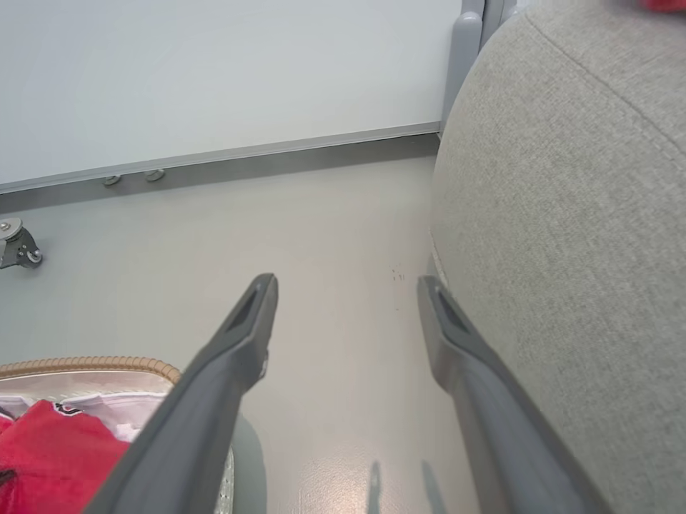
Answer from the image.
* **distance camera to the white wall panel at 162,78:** 21 inches
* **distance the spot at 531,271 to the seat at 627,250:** 2 inches
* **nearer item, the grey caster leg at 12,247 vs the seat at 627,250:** the seat
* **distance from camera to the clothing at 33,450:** 10 inches
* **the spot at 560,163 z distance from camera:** 7 inches
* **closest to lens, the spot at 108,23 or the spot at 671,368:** the spot at 671,368
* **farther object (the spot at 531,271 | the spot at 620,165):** the spot at 531,271
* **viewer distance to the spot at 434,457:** 14 inches
